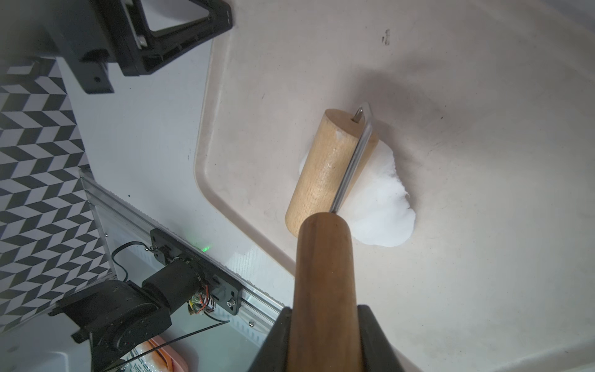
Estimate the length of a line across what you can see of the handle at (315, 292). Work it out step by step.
True size ~ 2.3 cm
Edge pixels: (294, 292), (355, 292)
Apparent size = 355 - 294 = 61 px
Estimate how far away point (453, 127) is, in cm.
14.8
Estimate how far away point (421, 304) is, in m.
0.208
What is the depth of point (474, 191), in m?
0.157
